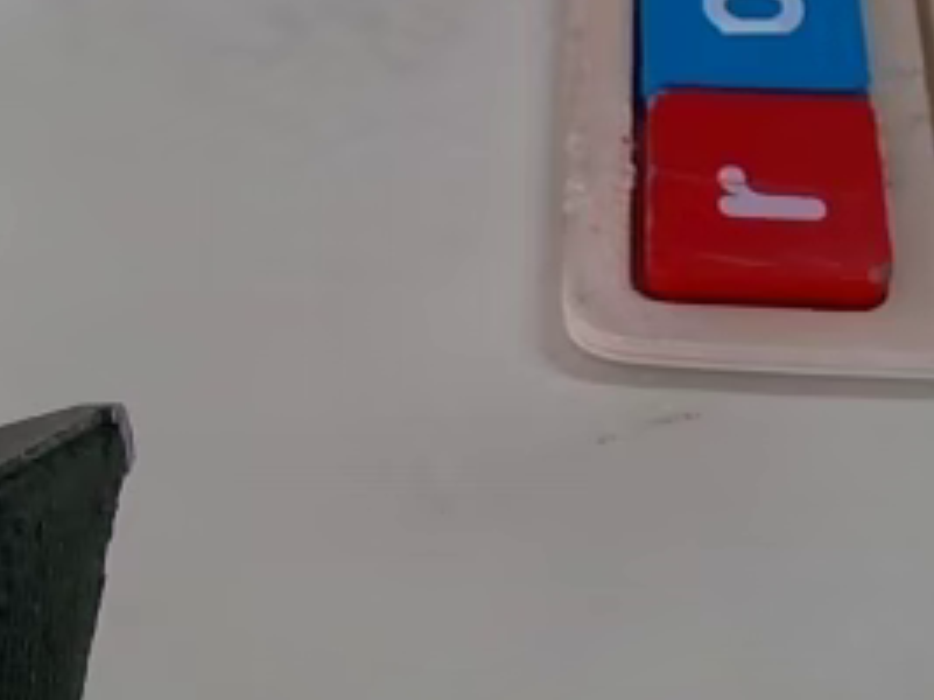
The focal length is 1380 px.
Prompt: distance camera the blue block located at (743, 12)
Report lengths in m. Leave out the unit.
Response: 0.19

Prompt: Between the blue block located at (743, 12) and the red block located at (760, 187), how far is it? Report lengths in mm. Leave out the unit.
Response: 31

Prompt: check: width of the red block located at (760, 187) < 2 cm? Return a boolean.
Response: False

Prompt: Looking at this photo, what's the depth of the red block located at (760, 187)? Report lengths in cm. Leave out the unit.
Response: 18

